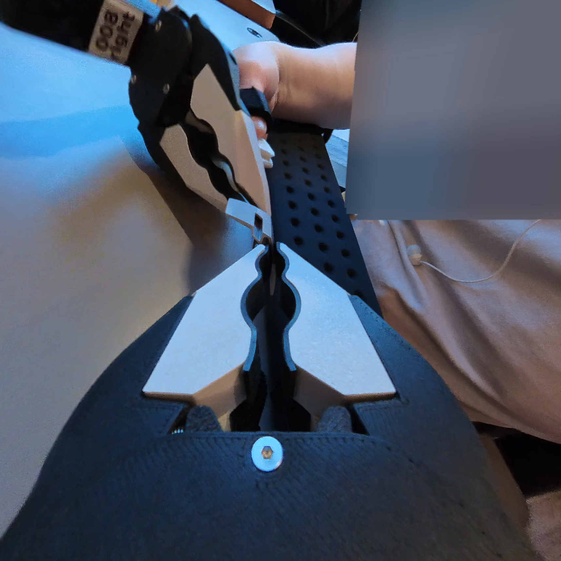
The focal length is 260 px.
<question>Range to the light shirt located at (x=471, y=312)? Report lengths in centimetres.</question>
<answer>The camera is 21.7 cm from the light shirt located at (x=471, y=312).</answer>
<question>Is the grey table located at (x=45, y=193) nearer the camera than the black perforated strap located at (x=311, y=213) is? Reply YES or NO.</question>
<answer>YES.</answer>
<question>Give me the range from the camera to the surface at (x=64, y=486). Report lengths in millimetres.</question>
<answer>50 mm from the camera.</answer>
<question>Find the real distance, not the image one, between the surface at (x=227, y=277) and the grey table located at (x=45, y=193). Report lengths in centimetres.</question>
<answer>approx 14.7 cm</answer>
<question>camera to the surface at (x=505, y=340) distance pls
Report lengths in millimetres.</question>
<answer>Roughly 201 mm.</answer>
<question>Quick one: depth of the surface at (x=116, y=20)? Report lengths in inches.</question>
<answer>Looks like 6.2 in.</answer>
